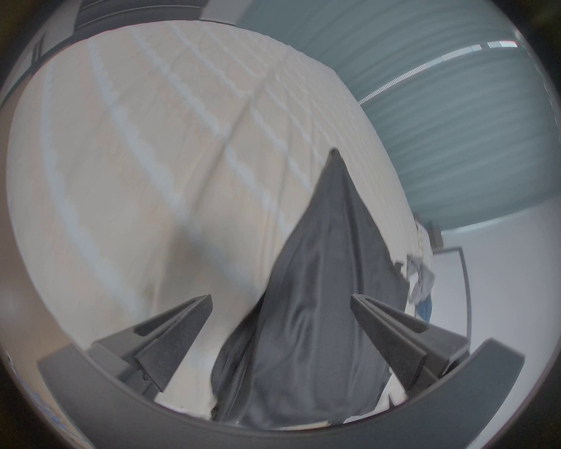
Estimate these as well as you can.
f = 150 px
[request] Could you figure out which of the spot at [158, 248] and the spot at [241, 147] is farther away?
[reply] The spot at [241, 147].
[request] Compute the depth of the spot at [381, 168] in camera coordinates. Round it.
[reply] About 58 cm.
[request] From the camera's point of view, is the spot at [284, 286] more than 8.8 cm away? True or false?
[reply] True.
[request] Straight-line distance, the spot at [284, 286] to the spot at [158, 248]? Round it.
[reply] About 12 cm.
